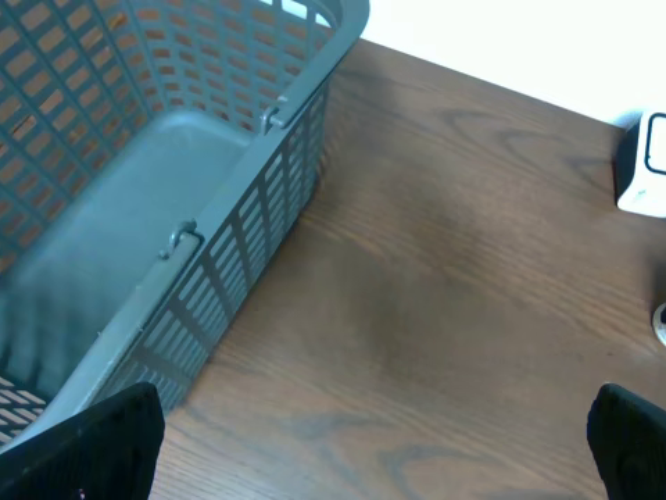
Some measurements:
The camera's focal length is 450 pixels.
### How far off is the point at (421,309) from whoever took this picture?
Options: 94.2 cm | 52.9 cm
52.9 cm

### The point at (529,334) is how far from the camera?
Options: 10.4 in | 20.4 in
20.4 in

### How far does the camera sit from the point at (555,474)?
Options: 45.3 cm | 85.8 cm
45.3 cm

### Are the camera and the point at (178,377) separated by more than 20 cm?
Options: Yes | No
Yes

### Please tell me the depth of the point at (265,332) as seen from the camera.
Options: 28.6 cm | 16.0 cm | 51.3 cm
51.3 cm

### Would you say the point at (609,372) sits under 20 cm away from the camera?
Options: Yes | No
No

